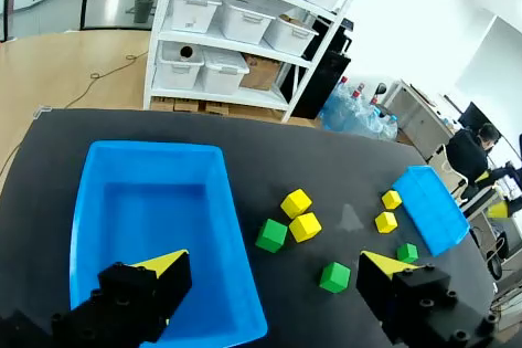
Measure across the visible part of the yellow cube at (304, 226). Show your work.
Real size: about 4.0 cm
Edge pixels: (293, 233), (317, 220)
Size in the image = sqrt((317 - 293)^2 + (233 - 220)^2) = 27 px
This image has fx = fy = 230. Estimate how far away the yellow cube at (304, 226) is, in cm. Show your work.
Depth = focal length * real size / size in the image = 230 * 4.0 / 27 = 34.1 cm
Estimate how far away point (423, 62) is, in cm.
241.0
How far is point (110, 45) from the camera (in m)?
1.694
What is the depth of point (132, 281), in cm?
6.1
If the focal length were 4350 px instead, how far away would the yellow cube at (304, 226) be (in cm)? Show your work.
Depth = focal length * real size / size in the image = 4350 * 4.0 / 27 = 644.4 cm
